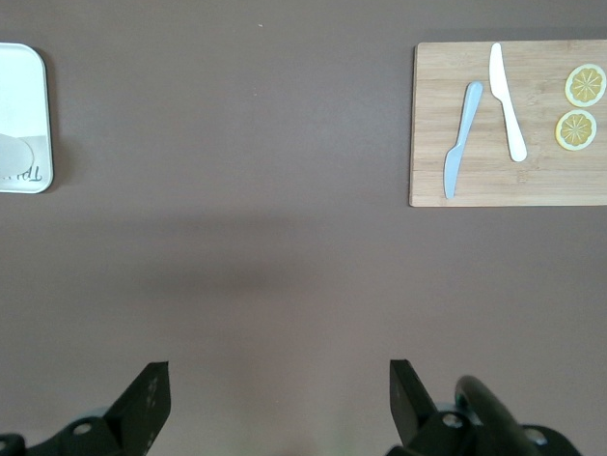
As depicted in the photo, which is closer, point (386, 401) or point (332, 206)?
point (332, 206)

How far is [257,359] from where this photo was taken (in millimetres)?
635

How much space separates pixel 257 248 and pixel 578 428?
64.2 cm

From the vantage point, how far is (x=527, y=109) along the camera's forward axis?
21.73 inches

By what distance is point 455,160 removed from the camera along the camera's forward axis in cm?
56.3

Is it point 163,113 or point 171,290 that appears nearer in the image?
point 163,113

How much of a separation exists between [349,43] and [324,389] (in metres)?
0.560

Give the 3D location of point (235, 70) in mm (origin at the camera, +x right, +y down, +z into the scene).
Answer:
(-101, -237, 559)

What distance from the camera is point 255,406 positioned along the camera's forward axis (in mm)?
650

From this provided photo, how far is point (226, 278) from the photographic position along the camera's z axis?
612 mm

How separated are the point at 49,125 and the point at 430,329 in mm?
692

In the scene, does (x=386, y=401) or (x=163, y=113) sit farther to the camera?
(x=386, y=401)

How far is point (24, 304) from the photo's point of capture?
626mm

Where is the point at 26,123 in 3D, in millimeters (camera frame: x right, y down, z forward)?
(-428, -162, 573)

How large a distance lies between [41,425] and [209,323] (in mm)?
371

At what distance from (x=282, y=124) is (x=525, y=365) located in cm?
57.2

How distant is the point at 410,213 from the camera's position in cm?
59.1

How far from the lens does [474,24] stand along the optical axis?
1.782ft

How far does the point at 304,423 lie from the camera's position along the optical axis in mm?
655

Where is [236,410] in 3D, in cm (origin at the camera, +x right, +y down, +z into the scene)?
(-11.7, 32.1, 65.2)

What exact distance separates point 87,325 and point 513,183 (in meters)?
0.732
